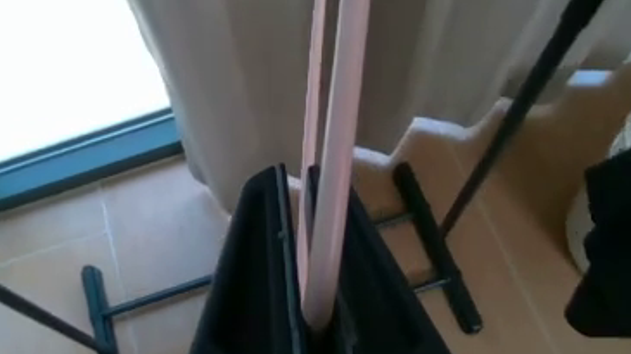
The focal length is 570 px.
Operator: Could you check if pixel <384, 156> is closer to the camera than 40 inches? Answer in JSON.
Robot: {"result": false}
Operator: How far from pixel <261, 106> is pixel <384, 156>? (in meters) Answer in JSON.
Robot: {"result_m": 0.430}
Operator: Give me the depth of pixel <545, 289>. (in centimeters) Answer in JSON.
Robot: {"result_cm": 126.5}
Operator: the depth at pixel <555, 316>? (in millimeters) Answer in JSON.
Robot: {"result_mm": 1237}
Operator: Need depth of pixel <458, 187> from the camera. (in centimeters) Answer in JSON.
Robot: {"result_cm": 136.7}
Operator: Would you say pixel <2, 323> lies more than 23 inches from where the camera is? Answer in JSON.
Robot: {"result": true}
